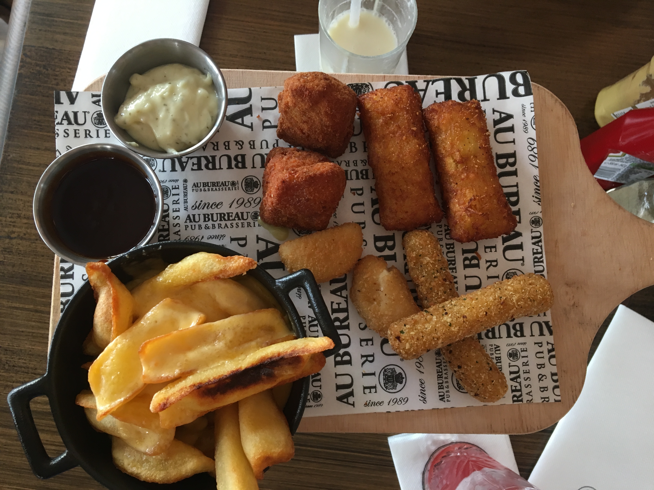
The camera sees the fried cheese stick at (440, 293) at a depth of 325 mm.
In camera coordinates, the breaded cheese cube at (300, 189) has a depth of 307 mm.
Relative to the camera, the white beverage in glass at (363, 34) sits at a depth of 358 mm.
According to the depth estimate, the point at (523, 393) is 330 mm from the camera.
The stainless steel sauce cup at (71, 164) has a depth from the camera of 300 mm.
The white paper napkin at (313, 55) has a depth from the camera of 367 mm.
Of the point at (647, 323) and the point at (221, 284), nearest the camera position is the point at (221, 284).
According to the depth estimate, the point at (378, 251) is 337 mm from the camera.
